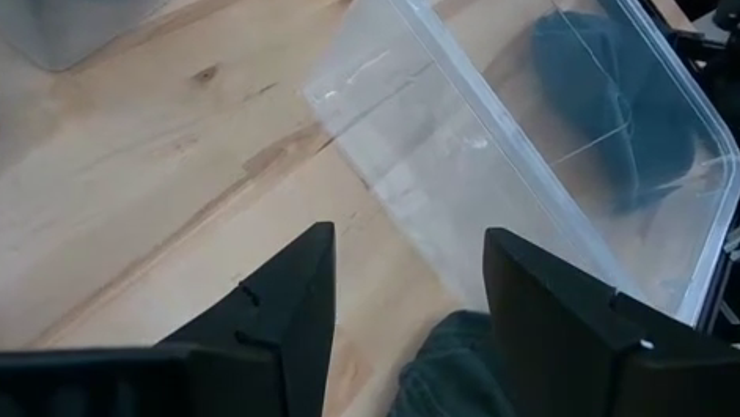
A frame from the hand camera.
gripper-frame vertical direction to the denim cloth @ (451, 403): down
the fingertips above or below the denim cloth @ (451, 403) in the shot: above
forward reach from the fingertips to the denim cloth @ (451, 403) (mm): 153
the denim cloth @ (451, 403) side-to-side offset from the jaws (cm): 4.1 right
